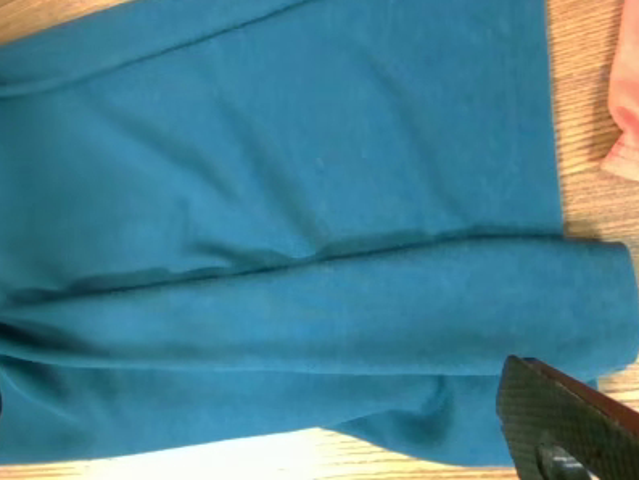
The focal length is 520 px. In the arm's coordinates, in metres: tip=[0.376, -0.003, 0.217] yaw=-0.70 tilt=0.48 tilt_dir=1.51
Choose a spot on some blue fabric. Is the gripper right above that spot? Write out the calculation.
Blue fabric: at (205, 203)
Going straight down, the gripper lands at: (373, 229)
Offset right in the picture ≈ -0.110 m
Offset up in the picture ≈ 0.012 m
Picture right, in the arm's axes = (cos(yaw), sin(yaw)) = (cos(-0.70), sin(-0.70)) = (0.765, -0.644)
Picture up, in the arm's axes = (-sin(yaw), cos(yaw)) = (0.644, 0.765)
Move = offset right × picture right + offset up × picture up = -0.110 × (0.765, -0.644) + 0.012 × (0.644, 0.765) = (-0.076, 0.080) m
New position = tip + move = (0.376, -0.003) + (-0.076, 0.080) = (0.300, 0.077) m
Length of the move = √((-0.076)² + 0.080²) = 0.110 m
Lined up (within 0.02 m)? 0.110 ≥ 0.02, so no
